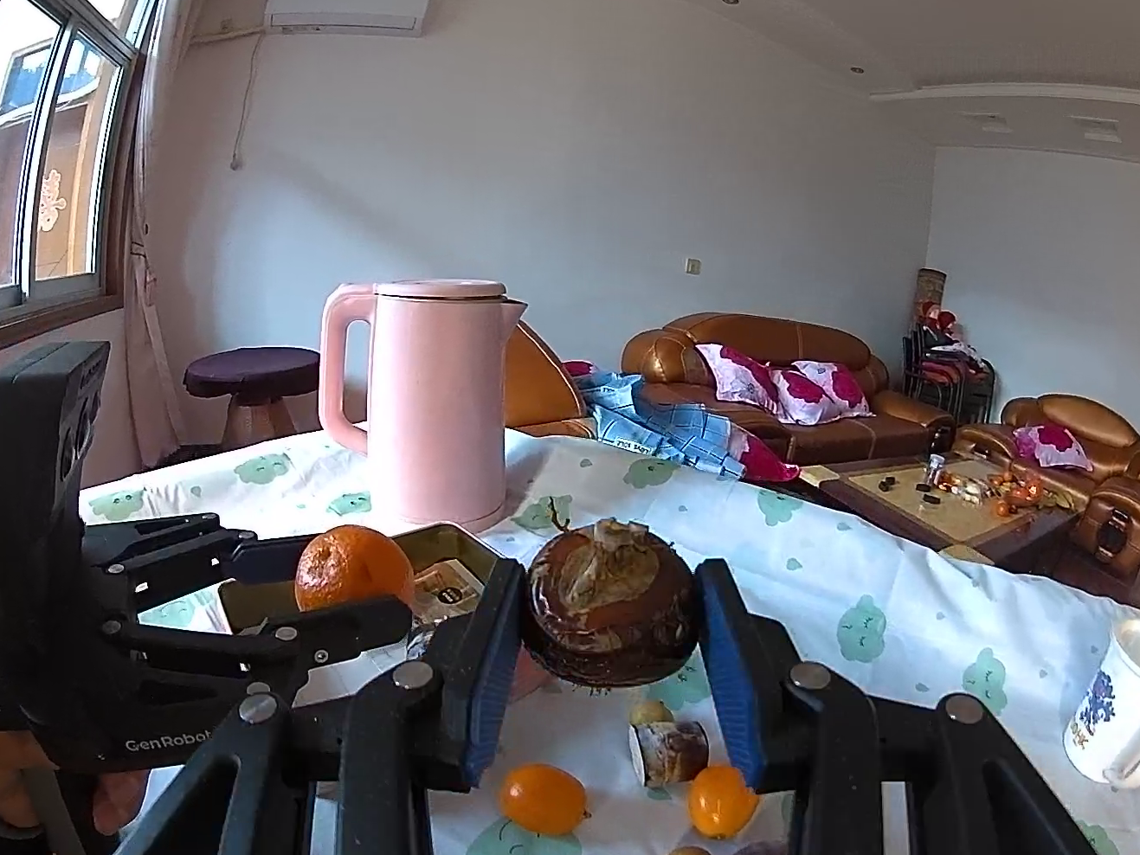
Operator: If a person looks straight into the lens, is the brown taro root seen at (611, 595) on their left side relative to the pink kettle seen at (434, 443)?
Robot: yes
Operator: If paper is unrolled rightward across the image from beyond both, which of the pink kettle seen at (434, 443) or the dark stool seen at (255, 376) vanishes under it second?
Robot: the pink kettle
Operator: Which is more likely to get stuck when fed through a small hole, the brown taro root seen at (611, 595) or the pink kettle seen at (434, 443)?
Robot: the pink kettle
Operator: If you ran a tape measure from the lens to each object, which of the dark stool seen at (255, 376) or the pink kettle seen at (434, 443) would give the larger reading?
Robot: the dark stool
Operator: A bar sliding in from the right side of the image would reach which one last, the brown taro root seen at (611, 595) or the dark stool seen at (255, 376)?
Robot: the dark stool
Operator: A slot cut to match the width of the brown taro root seen at (611, 595) is used for the pink kettle seen at (434, 443). Is the slot too narrow or too wide for it?
Robot: too narrow
